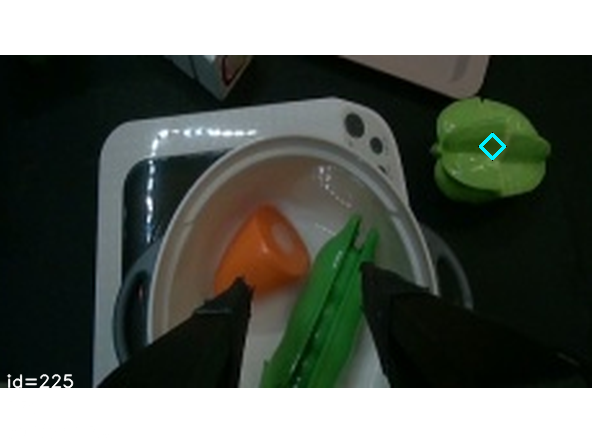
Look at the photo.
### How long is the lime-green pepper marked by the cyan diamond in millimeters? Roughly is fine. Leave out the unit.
69

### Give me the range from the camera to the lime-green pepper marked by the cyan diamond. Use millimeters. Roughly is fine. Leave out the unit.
232

